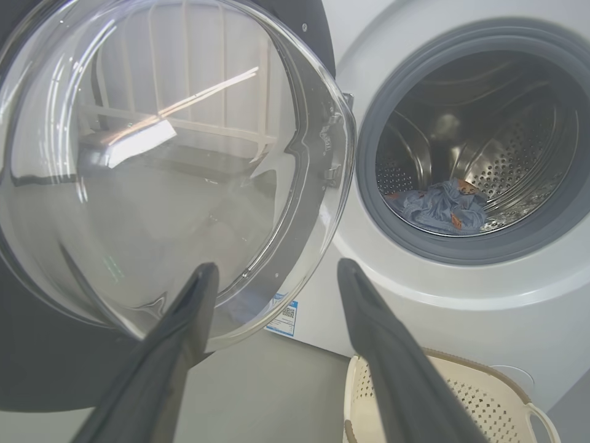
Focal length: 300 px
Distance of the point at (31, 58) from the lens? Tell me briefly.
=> From the lens, the point at (31, 58) is about 14.4 cm away.
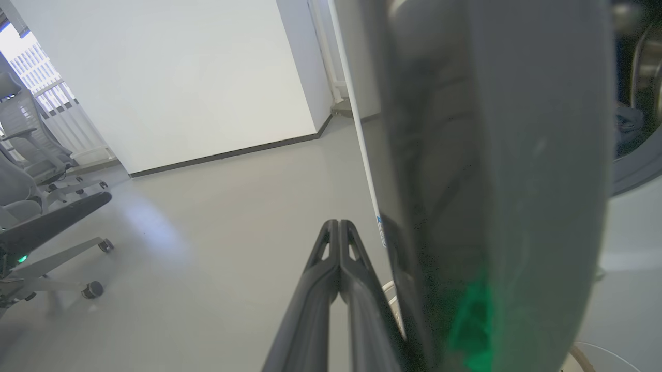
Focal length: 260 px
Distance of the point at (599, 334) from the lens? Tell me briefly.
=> From the lens, the point at (599, 334) is about 29.4 cm away.
